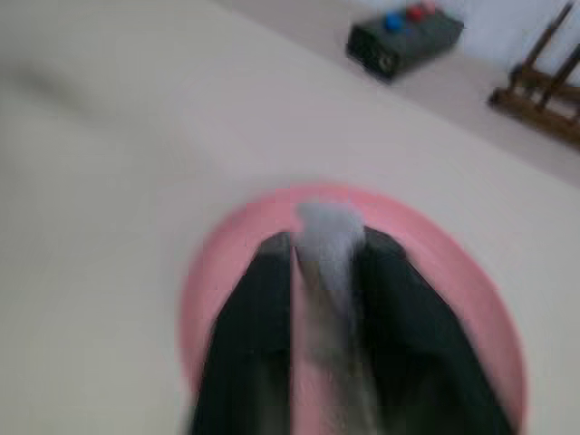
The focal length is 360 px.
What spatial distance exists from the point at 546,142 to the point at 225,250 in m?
0.414

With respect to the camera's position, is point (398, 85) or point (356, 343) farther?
point (398, 85)

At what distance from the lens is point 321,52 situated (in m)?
0.480

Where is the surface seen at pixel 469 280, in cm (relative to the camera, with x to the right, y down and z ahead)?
(12.6, 4.4, 24.4)

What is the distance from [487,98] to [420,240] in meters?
0.316

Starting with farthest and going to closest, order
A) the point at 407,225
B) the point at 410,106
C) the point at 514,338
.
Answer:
the point at 410,106
the point at 407,225
the point at 514,338

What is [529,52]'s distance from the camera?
0.494 meters

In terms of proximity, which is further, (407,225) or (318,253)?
(407,225)

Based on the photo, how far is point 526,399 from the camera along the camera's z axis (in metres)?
0.201

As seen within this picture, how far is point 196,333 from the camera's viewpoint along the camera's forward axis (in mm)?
201

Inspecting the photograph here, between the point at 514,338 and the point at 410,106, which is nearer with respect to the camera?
the point at 514,338

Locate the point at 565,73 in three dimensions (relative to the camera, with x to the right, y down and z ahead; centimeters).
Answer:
(35.1, -18.0, 44.6)

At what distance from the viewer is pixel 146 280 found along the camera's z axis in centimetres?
23.0

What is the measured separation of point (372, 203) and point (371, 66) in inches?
10.10

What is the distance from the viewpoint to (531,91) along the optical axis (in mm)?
469

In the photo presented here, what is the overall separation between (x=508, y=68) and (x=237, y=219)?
50.2cm

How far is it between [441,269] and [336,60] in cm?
32.9

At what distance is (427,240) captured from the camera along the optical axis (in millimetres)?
265

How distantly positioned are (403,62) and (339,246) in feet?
1.432

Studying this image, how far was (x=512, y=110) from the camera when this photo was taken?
43.3 cm

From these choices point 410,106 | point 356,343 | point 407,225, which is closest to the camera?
point 356,343

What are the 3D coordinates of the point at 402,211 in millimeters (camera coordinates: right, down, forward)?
(89, -4, 272)

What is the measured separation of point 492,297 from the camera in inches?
9.10
